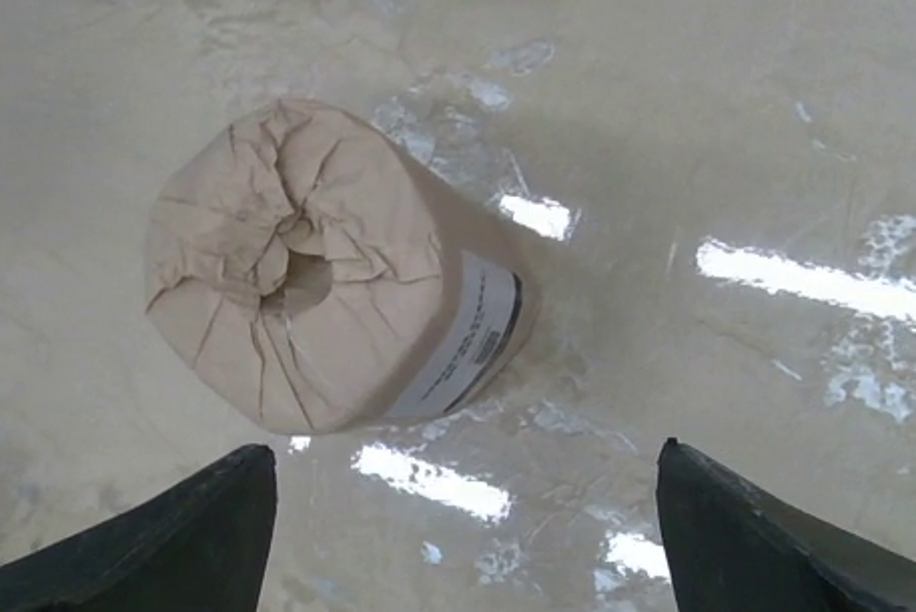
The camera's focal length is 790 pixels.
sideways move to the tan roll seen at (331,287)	left: 4.1 cm
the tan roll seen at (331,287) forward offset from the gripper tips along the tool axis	9.1 cm
